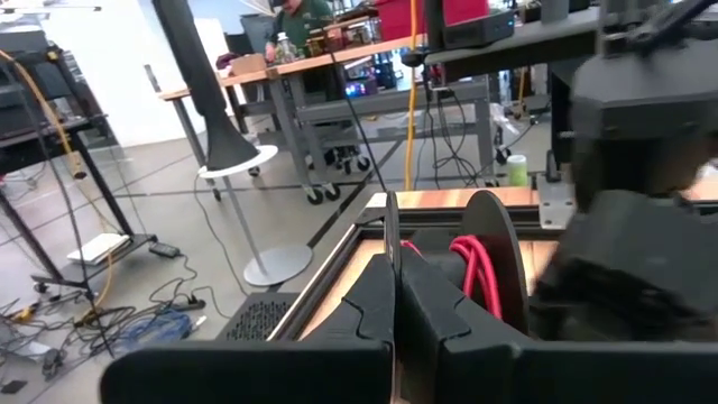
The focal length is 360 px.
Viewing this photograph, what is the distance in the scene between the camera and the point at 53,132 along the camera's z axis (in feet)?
6.590

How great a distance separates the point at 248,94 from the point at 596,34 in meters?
3.049

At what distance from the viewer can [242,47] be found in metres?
3.616

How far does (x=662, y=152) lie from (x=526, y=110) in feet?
11.988

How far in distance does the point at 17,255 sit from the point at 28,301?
97.6cm

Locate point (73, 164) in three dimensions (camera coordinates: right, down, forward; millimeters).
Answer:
(-1681, -239, 2096)

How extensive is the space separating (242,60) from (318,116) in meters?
0.612

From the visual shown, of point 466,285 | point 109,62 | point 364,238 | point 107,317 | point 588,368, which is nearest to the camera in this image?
point 588,368

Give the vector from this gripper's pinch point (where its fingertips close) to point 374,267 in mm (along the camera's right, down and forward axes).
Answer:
(-7, -4, -19)

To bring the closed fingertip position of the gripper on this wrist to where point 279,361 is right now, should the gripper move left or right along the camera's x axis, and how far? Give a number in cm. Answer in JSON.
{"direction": "left", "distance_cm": 1.8}

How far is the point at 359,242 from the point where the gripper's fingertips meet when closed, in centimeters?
51.1

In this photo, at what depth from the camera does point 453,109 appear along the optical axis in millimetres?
2163

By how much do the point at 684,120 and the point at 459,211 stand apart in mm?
447

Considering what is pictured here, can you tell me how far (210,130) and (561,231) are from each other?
1.594m

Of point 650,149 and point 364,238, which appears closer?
point 650,149

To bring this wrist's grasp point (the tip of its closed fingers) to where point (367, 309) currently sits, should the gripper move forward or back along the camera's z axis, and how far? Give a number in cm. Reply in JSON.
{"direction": "back", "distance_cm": 4.1}

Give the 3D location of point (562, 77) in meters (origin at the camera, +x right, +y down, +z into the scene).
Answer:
(0.522, -0.332, 0.938)

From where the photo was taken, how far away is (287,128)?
2.564 m

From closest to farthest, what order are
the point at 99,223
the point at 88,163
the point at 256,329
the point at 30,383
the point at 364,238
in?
the point at 364,238 → the point at 256,329 → the point at 30,383 → the point at 88,163 → the point at 99,223

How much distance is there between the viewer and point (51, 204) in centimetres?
314.9

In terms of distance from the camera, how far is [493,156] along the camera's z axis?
206.6cm

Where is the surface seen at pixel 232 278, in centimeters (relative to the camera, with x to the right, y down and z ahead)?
(-72.5, 41.3, 203.9)

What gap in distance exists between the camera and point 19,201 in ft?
9.860

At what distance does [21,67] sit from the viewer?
1821 millimetres

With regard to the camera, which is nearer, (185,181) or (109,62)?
(185,181)

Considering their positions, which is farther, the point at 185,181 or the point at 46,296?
the point at 185,181

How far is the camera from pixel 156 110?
17.006ft
